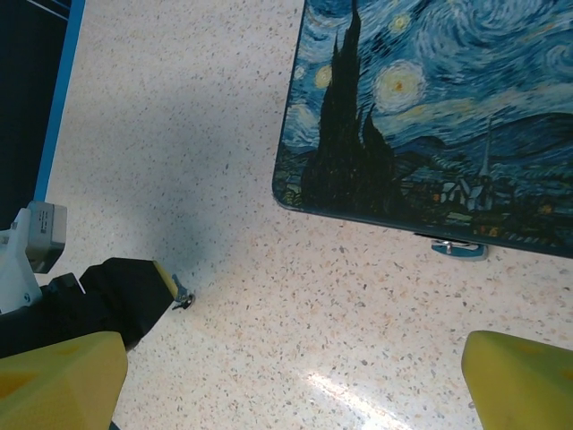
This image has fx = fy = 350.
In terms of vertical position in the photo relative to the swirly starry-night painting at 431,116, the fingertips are further down.
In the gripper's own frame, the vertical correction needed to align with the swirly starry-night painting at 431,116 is 4.6 cm up.
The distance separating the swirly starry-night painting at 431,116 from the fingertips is 10.7 cm.
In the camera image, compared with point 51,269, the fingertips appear lower.
